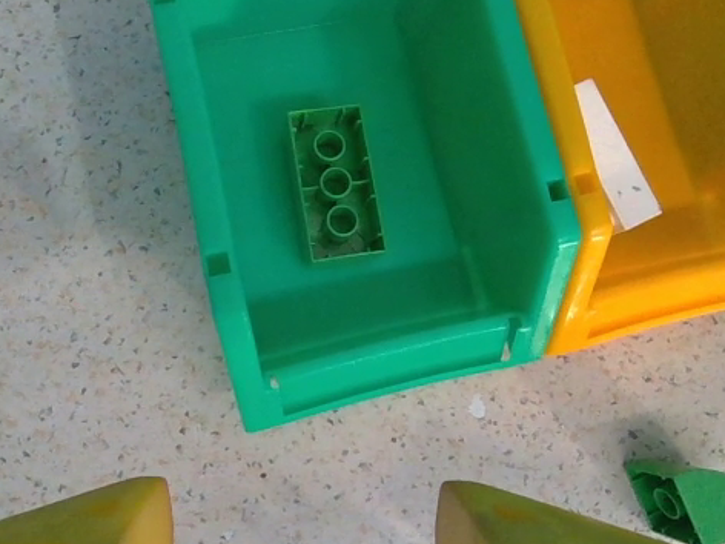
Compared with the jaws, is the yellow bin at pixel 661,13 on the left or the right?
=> Right.
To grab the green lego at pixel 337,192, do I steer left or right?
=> Right.
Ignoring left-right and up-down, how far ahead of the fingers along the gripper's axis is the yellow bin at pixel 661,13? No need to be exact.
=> 24 centimetres.
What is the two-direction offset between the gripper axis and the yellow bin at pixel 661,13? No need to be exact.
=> 17 centimetres to the right; 6 centimetres up.
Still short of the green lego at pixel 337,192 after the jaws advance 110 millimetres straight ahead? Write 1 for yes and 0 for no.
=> 1
